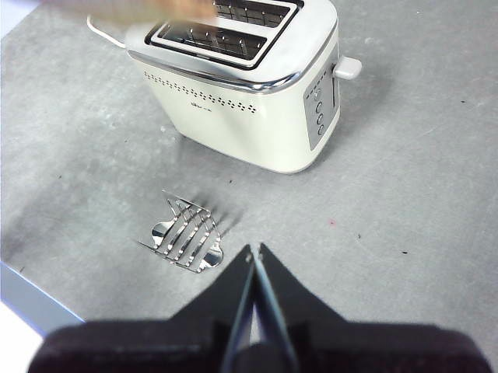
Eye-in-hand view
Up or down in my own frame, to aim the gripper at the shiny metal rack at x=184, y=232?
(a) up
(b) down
b

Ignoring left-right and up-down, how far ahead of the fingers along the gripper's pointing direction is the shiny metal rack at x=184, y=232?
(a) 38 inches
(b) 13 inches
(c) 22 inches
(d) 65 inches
b

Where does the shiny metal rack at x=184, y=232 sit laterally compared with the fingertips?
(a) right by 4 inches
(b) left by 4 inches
b

